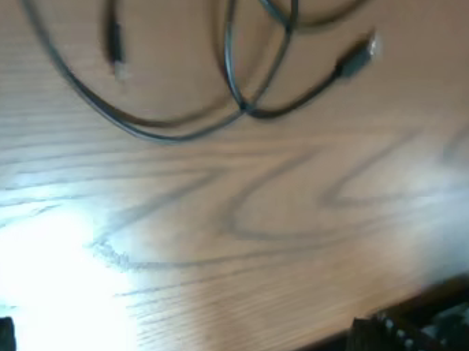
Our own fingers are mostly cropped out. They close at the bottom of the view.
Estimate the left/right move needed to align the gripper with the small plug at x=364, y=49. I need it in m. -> right: 0.133 metres
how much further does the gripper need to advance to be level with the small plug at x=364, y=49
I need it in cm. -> 26.5 centimetres
